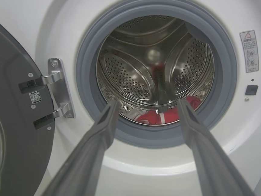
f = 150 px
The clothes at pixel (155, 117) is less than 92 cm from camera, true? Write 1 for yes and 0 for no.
1
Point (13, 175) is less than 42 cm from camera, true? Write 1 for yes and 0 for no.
1
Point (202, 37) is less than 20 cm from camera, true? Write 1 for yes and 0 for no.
0
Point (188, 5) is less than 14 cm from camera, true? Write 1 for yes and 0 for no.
0
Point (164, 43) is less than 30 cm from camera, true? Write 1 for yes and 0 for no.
0
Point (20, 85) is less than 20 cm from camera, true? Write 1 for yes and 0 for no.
0
